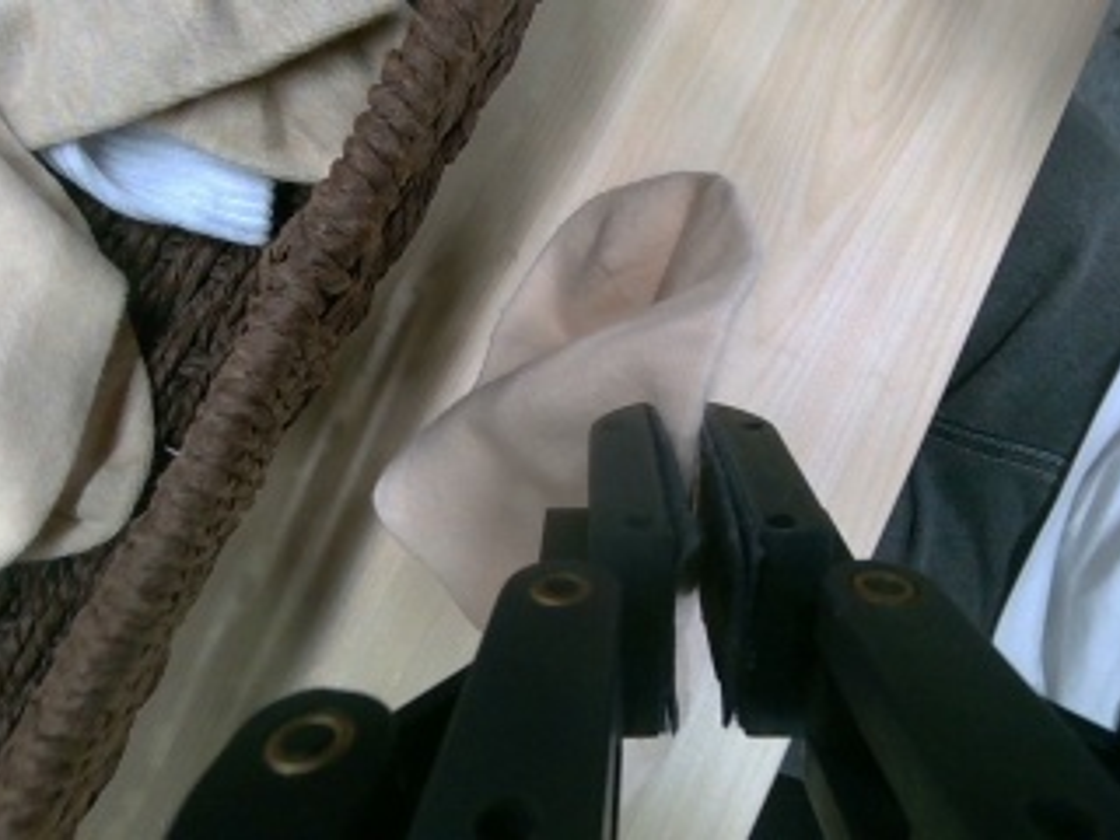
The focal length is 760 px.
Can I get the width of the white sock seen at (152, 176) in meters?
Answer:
0.019 m.
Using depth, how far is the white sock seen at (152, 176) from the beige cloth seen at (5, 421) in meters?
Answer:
0.063 m.
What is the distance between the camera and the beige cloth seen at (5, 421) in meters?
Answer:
0.153 m.
